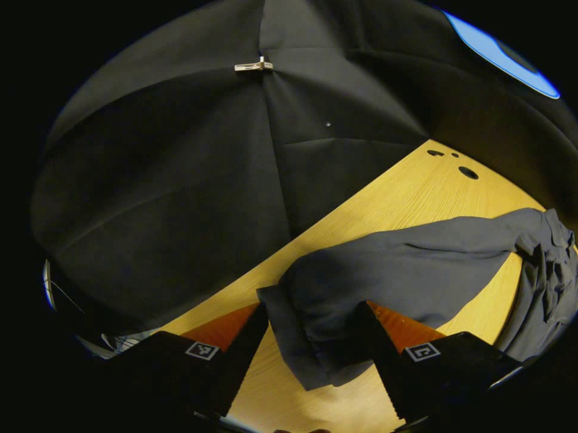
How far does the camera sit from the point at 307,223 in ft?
2.121

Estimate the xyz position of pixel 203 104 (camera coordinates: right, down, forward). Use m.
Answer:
(-0.209, -0.291, 0.342)

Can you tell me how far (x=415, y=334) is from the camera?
74mm

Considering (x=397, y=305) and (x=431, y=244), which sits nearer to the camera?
(x=397, y=305)

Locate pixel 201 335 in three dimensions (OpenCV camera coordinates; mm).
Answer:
(-57, 81, 87)

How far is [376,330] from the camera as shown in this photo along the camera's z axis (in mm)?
93

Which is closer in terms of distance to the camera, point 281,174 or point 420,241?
point 420,241

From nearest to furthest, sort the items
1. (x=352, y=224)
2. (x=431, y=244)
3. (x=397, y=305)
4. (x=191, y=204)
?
(x=397, y=305), (x=431, y=244), (x=352, y=224), (x=191, y=204)

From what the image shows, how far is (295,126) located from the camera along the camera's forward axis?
17.91 inches

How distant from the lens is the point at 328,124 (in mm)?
456

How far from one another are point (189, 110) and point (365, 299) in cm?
50.3

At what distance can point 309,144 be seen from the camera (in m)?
0.489

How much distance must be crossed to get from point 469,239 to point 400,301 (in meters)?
0.145

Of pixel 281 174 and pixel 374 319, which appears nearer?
pixel 374 319

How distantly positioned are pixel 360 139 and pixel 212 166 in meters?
0.394

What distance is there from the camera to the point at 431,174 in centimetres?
27.8

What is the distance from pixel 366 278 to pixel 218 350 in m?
0.136

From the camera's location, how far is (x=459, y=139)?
317mm

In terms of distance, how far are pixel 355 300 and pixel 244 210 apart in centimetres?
45.1

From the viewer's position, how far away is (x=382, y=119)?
404 mm

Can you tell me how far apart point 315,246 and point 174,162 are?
0.402m

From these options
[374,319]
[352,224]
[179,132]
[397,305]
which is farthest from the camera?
[179,132]

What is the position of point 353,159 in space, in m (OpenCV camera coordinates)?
(0.180, -0.187, 0.507)
